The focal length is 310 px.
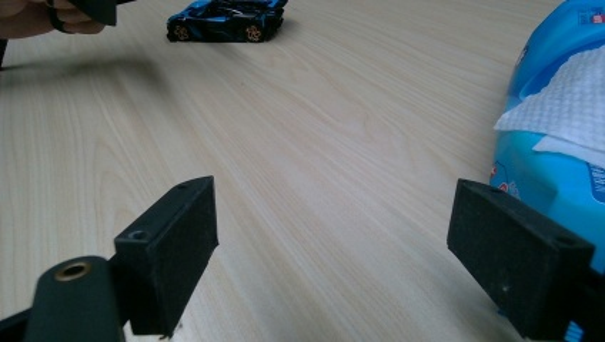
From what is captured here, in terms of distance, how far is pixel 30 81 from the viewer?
0.32m

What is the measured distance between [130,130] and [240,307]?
179 millimetres

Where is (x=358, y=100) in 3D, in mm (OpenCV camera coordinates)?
(47, -58, 257)

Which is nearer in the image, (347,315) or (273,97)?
(347,315)

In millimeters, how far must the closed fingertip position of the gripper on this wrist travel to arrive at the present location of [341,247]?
62

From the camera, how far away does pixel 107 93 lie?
0.29 m

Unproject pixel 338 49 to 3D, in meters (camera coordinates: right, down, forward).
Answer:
(0.039, -0.129, 0.327)

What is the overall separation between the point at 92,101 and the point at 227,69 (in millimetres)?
128

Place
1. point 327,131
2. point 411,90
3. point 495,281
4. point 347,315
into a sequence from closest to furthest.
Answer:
1. point 495,281
2. point 347,315
3. point 327,131
4. point 411,90

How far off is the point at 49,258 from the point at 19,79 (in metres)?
0.27

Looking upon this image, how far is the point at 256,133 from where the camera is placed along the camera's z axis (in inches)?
9.27

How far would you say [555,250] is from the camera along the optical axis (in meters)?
0.06

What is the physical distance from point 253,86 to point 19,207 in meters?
0.19

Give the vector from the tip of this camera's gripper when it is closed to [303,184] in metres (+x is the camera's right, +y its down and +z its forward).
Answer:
(-0.008, 0.002, 0.084)

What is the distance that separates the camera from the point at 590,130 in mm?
122

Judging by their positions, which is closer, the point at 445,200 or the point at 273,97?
the point at 445,200

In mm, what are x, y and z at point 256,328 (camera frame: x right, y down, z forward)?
(-20, 70, 138)

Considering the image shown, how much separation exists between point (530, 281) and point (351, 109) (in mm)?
195

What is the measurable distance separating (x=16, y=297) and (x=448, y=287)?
0.21m

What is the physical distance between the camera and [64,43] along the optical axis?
1.278 ft

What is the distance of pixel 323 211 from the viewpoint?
0.18m

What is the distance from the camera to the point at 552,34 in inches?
7.58

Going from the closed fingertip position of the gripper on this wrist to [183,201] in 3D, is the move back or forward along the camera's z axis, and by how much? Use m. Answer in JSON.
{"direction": "back", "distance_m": 0.034}

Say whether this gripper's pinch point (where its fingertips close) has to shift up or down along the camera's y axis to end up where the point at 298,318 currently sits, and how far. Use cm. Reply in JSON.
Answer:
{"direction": "down", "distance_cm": 6.0}

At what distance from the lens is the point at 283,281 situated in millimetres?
152

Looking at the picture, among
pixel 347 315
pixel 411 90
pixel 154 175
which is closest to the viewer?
pixel 347 315
